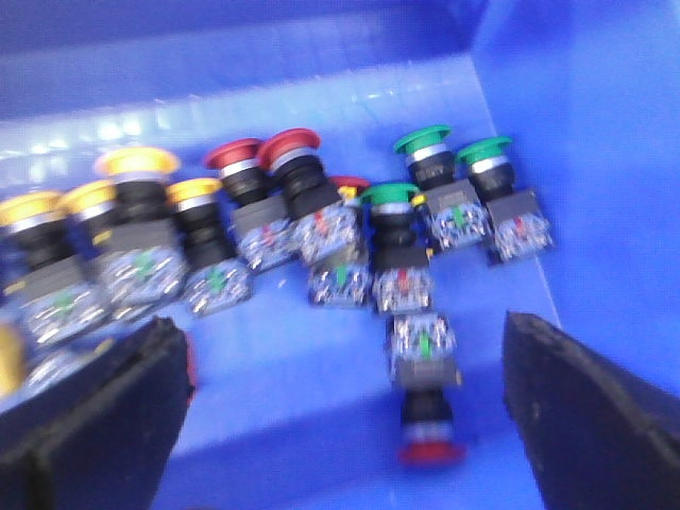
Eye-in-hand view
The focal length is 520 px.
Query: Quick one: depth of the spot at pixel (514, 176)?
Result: roughly 33.3 cm
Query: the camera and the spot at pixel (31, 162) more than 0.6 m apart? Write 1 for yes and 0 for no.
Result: 0
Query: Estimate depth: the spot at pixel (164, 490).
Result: roughly 29.1 cm
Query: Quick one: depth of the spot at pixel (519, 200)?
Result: roughly 32.5 cm
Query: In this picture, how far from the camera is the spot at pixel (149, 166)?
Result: roughly 27.1 cm
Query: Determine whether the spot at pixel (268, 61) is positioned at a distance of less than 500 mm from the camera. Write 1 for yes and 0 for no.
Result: 1
